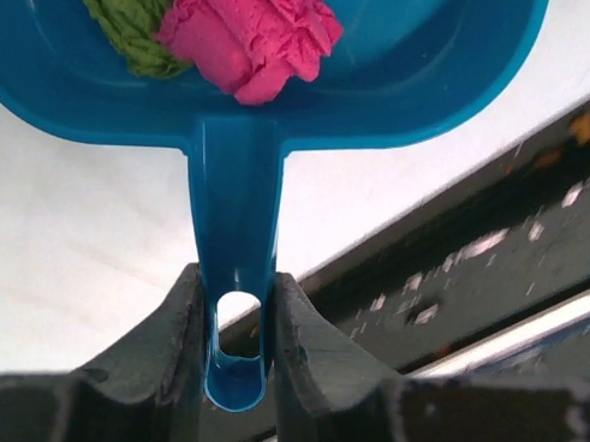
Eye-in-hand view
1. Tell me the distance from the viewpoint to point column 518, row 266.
20.5cm
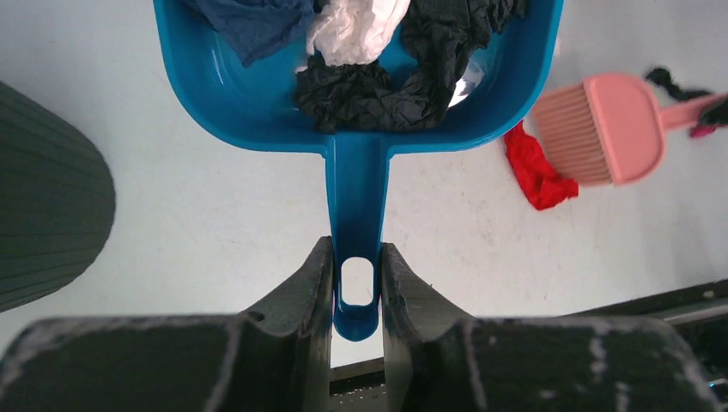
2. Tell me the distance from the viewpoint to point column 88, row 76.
36.1cm
